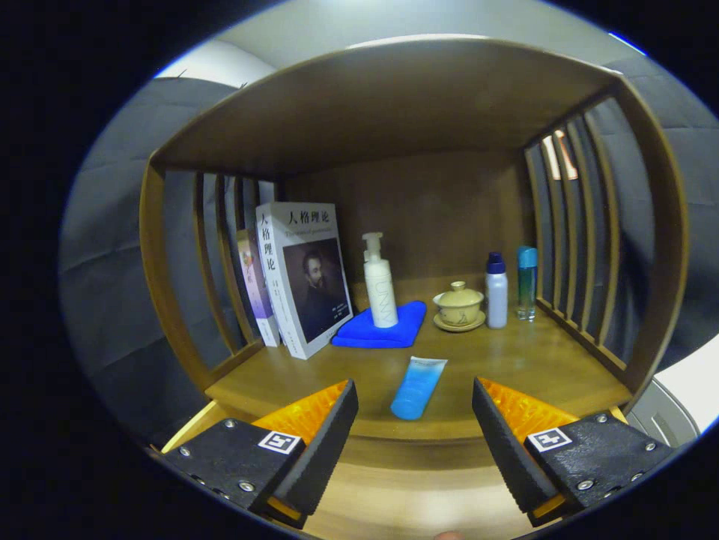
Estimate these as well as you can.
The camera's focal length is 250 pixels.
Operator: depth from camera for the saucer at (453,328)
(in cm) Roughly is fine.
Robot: around 35 cm
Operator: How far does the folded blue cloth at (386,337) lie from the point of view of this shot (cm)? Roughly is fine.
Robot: around 36 cm
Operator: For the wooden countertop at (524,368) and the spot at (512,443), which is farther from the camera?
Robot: the wooden countertop at (524,368)
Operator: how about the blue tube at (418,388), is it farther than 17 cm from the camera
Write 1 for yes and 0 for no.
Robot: 1
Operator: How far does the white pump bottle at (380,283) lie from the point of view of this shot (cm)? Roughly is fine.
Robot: around 40 cm
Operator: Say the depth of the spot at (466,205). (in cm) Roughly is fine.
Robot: around 43 cm
